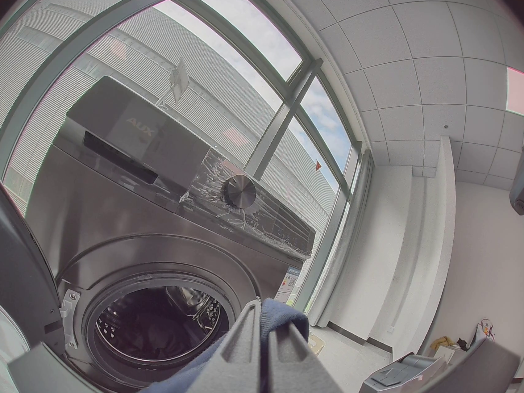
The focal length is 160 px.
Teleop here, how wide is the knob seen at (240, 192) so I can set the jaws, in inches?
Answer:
2.5 inches.
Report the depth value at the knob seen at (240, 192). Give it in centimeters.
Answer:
27.0 centimeters.
